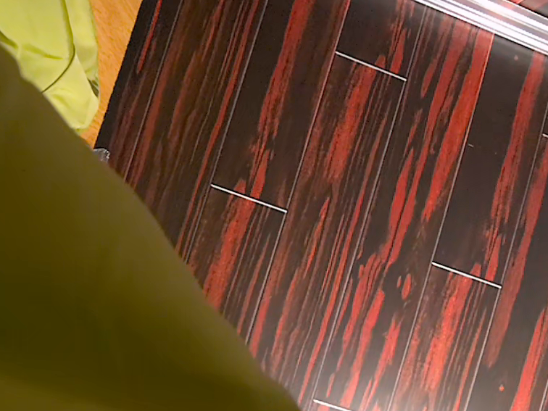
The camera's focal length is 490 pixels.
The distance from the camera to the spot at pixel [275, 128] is 697 millimeters.
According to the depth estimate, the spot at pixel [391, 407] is 691 millimeters from the camera.
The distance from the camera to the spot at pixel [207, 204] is 689 millimeters.
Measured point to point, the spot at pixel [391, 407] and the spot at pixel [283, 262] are 251 millimeters apart.
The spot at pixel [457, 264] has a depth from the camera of 703 millimeters.
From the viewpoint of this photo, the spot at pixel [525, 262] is 708 millimeters away.
